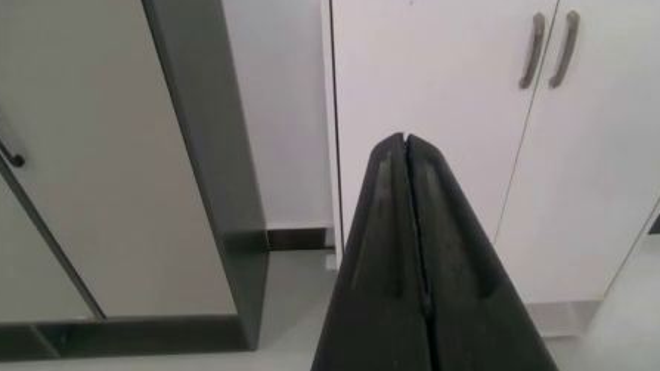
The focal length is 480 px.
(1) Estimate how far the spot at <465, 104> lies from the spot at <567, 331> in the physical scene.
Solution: 70.4 centimetres
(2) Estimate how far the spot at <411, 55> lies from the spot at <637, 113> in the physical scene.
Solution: 34.4 centimetres
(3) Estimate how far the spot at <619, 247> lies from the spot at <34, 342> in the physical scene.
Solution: 120.5 centimetres
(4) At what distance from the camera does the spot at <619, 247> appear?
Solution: 86.2 centimetres
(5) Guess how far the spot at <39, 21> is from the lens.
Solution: 56.8 centimetres
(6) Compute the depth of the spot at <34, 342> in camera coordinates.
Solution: 109.4 centimetres
